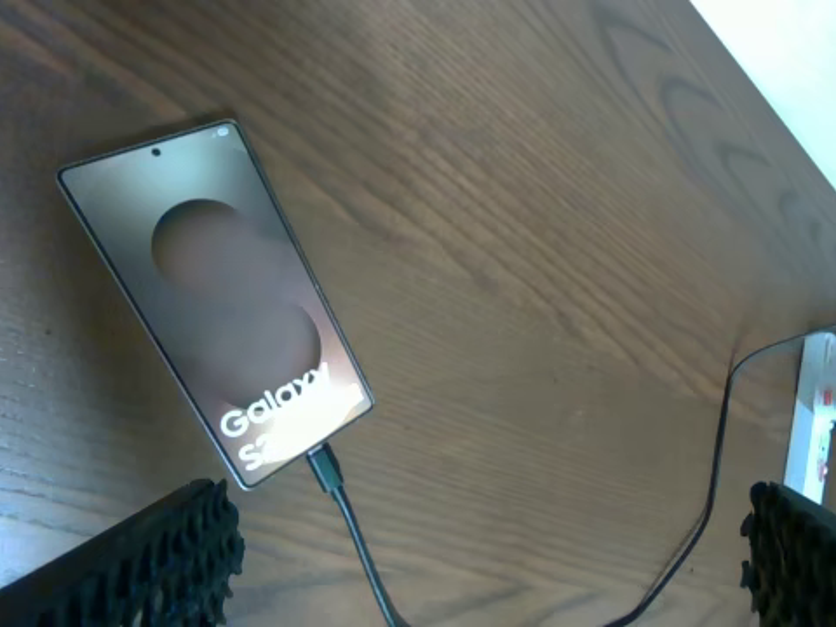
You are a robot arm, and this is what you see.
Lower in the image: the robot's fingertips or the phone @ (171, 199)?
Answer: the robot's fingertips
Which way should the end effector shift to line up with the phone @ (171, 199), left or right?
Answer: left
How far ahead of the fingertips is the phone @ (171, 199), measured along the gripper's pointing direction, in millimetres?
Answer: 174
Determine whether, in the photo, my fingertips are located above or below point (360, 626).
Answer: above
